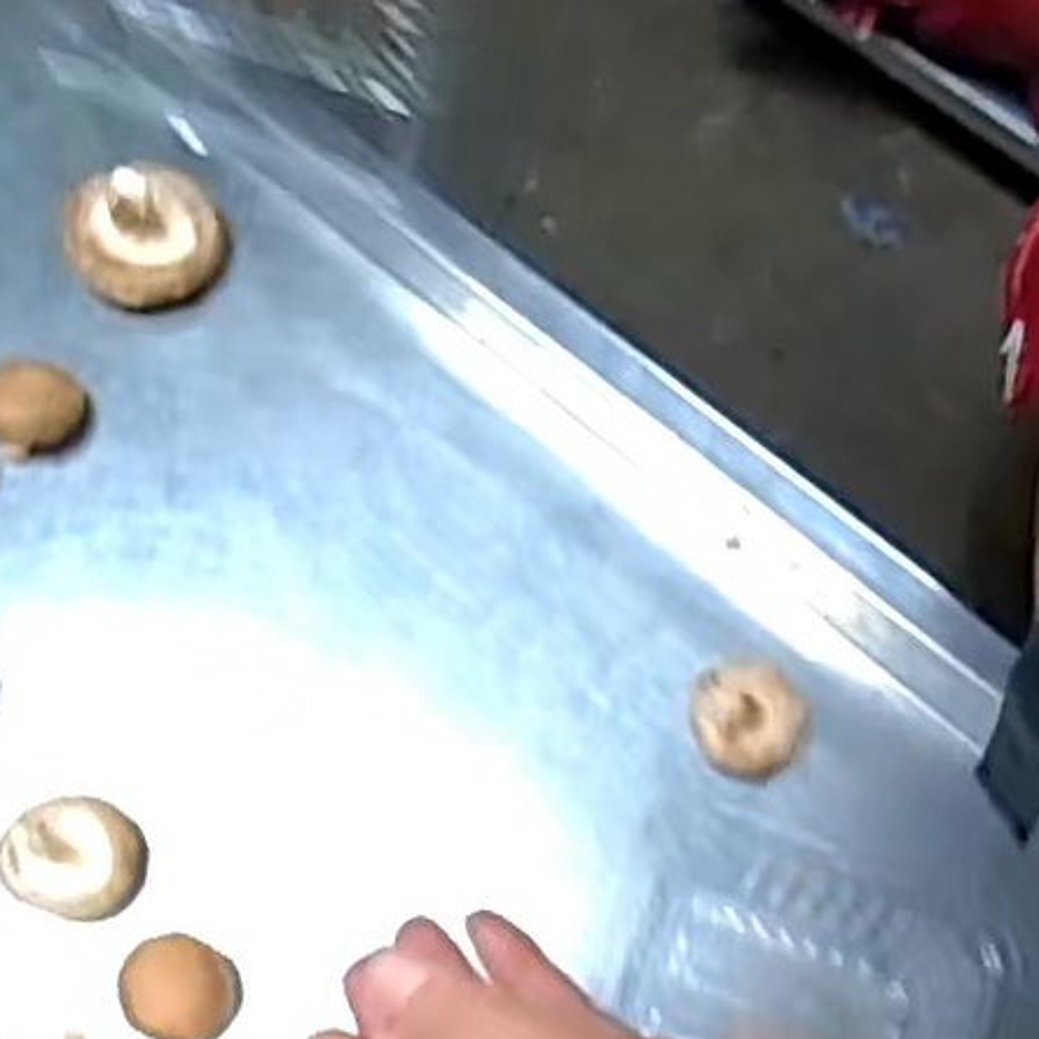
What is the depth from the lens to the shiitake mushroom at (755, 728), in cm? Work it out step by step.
Opposite edges: (688, 720), (809, 720)
Physical size across the view ~ 4.5 cm
Apparent size = 809 - 688 = 121 px
Focal length ~ 1550 px
Depth = focal length * physical size / apparent size = 1550 * 4.5 / 121 = 57.6 cm
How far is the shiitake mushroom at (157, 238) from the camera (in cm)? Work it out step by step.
Opposite edges: (62, 238), (230, 238)
Physical size across the view ~ 7.1 cm
Apparent size = 230 - 62 = 168 px
Depth = focal length * physical size / apparent size = 1550 * 7.1 / 168 = 65.5 cm
